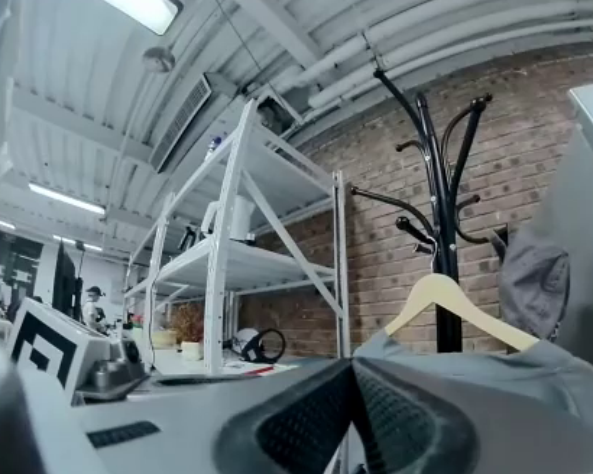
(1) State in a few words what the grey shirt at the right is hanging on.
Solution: A light wooden hanger
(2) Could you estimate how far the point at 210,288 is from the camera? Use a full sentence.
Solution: The depth of the point at 210,288 is 57.9cm.
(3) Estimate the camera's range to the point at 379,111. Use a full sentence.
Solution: The estimated depth of the point at 379,111 from the camera is 125.6cm.
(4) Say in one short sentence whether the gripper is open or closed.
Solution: The gripper is closed, with its fingertips touching.
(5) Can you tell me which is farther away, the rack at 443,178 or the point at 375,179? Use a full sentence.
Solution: Of the rack at 443,178 and the point at 375,179, the camera is farther from the point at 375,179.
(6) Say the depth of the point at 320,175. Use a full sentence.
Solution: The distance between the lens and the point at 320,175 is 110.8cm.
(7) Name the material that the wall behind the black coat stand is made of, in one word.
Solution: Brick
